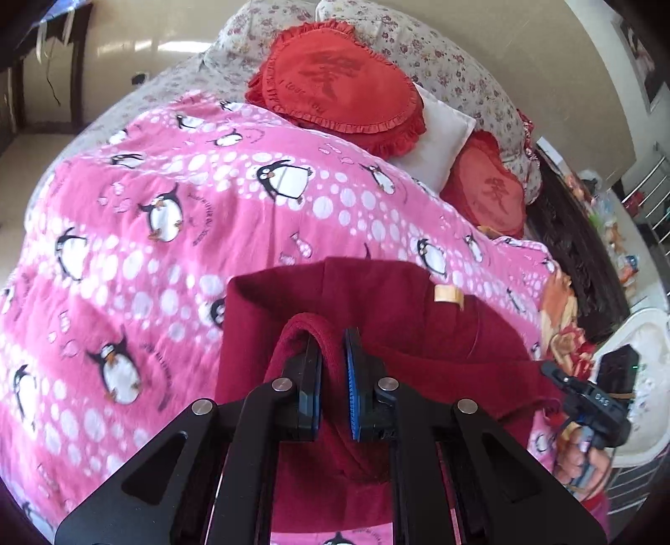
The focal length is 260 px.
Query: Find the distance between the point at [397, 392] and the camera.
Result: Roughly 73 mm
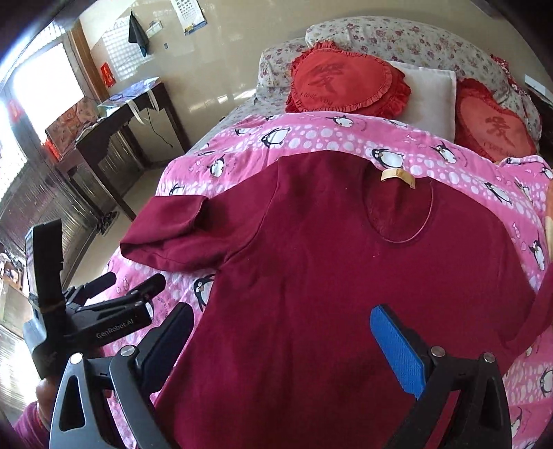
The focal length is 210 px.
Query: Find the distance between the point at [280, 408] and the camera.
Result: Roughly 165 mm
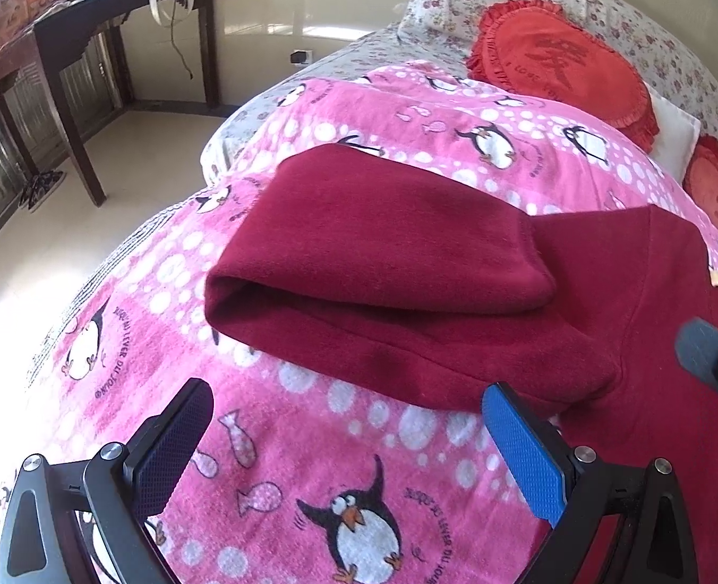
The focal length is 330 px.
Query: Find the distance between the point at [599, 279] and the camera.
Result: Roughly 177 mm
